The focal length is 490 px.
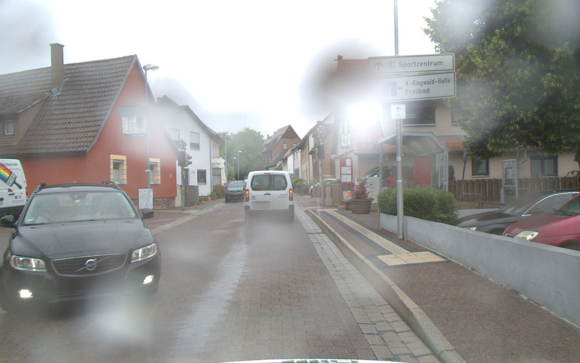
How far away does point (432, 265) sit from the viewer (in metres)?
7.13

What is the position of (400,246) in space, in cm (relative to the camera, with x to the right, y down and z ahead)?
(199, 122, 919)

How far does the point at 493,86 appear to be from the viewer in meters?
13.6

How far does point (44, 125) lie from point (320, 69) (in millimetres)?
19912

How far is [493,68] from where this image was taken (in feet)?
42.7

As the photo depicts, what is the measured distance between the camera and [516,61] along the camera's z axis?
43.8ft

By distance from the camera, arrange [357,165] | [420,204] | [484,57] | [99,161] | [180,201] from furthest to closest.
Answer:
[180,201]
[357,165]
[99,161]
[484,57]
[420,204]

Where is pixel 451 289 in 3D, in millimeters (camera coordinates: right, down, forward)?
(1827, 1234, 5676)

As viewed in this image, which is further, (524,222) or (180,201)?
(180,201)

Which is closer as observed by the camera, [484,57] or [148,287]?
[148,287]

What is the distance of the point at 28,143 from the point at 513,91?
2226 centimetres

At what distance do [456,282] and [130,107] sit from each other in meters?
18.6

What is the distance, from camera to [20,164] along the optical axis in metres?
19.9

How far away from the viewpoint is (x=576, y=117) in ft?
42.2

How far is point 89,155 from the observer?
2286 cm

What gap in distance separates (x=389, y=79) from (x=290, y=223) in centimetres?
776

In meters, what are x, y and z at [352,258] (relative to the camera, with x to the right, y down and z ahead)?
(1.09, 1.45, 9.25)

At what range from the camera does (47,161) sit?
23.5 meters

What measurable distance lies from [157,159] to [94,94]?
4802 mm

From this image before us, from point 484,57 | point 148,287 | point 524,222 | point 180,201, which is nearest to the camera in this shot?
point 148,287

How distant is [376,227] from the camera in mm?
12358

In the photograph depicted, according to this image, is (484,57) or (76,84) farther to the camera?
(76,84)

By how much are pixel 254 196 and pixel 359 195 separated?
4.09 meters
